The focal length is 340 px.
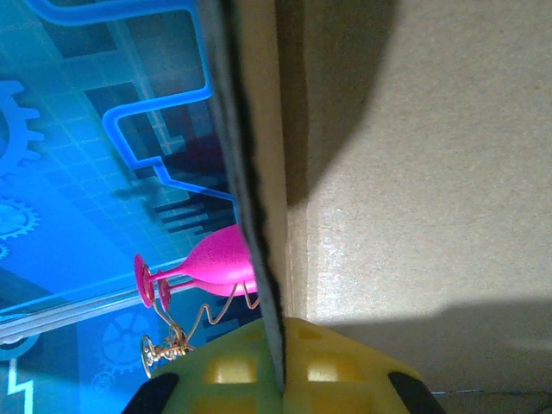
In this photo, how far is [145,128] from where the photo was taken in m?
0.439

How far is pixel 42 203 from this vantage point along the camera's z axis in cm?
50.0

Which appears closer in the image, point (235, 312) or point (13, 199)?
point (13, 199)

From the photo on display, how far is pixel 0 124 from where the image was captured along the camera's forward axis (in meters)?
0.372

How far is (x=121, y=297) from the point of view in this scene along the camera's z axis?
32.83 inches

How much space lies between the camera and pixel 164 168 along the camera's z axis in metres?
0.517

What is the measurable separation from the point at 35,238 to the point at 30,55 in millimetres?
362

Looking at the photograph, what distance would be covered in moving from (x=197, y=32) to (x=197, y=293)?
0.666 metres

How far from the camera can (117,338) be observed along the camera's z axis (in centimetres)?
81.2

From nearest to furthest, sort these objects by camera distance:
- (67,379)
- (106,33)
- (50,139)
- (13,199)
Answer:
(106,33) → (50,139) → (13,199) → (67,379)

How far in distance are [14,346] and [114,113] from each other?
0.732m

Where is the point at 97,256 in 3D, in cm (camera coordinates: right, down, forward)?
(-36.5, 9.4, 68.2)

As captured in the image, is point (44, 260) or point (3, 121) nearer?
point (3, 121)

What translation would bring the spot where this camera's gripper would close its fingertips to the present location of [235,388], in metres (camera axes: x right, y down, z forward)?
(-0.009, -0.003, -0.034)

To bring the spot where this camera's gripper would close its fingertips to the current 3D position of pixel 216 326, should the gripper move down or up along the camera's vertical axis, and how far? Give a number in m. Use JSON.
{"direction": "down", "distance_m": 0.252}

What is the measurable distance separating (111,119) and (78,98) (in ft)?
0.145

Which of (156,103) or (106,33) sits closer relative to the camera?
(106,33)

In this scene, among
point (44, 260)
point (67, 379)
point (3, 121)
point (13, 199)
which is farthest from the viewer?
point (67, 379)

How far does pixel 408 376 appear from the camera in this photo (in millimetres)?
61

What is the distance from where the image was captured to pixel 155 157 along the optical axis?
490mm

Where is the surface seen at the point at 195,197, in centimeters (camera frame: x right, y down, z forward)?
(-14.8, -2.3, 60.9)

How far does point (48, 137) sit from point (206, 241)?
231 mm

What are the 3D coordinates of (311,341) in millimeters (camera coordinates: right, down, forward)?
(8, 30, 76)

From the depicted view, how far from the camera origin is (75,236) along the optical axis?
599 mm

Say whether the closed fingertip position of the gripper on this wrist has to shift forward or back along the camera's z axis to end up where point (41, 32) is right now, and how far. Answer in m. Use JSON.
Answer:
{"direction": "forward", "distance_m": 0.212}

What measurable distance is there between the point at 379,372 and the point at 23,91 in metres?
0.431

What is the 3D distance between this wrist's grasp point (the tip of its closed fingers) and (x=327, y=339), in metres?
0.021
